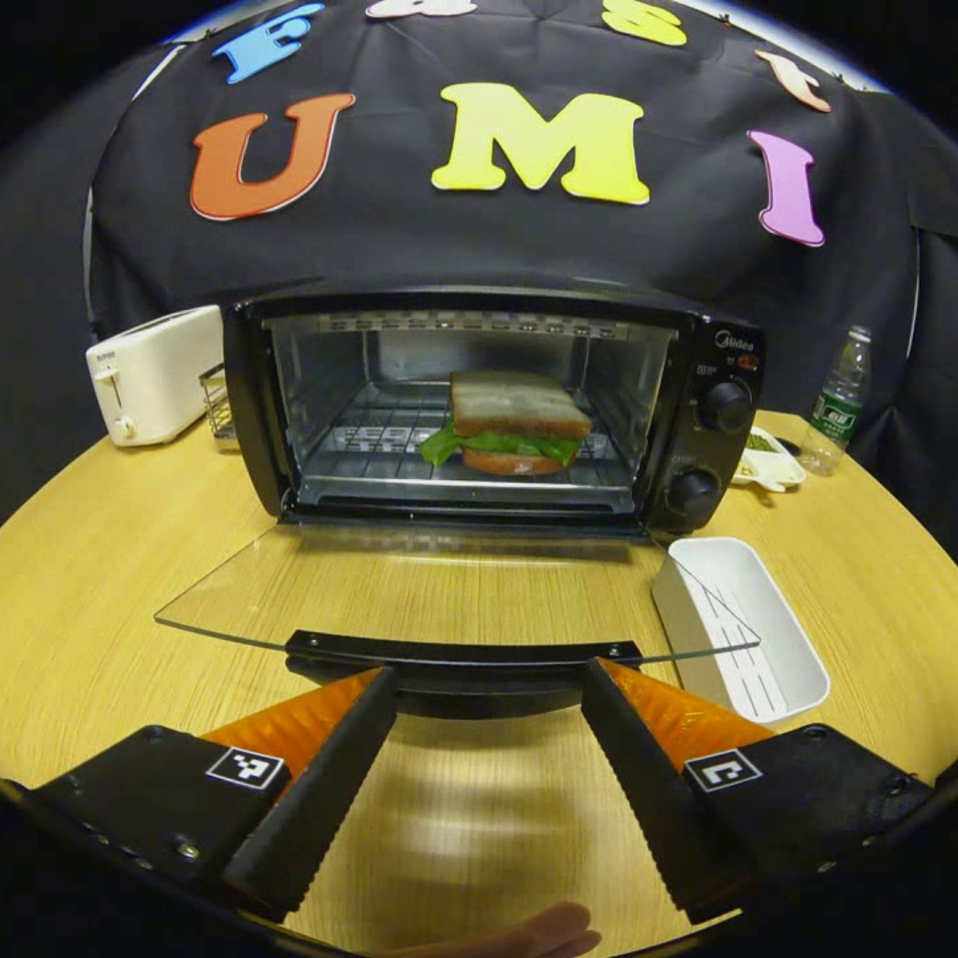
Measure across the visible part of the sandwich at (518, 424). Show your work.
Real size ≈ 9.4 cm
Edge pixels: (452, 414), (585, 435)
Apparent size = √((585 - 452)² + (435 - 414)²) = 135 px
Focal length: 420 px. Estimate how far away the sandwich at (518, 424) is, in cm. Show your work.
Distance = focal length × real size / apparent size = 420 × 9.4 / 135 = 29.2 cm
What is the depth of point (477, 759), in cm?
16.7
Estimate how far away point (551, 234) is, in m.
0.521
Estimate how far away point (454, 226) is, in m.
0.511
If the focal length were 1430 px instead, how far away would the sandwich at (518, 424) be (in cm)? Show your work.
Distance = focal length × real size / apparent size = 1430 × 9.4 / 135 = 99.6 cm
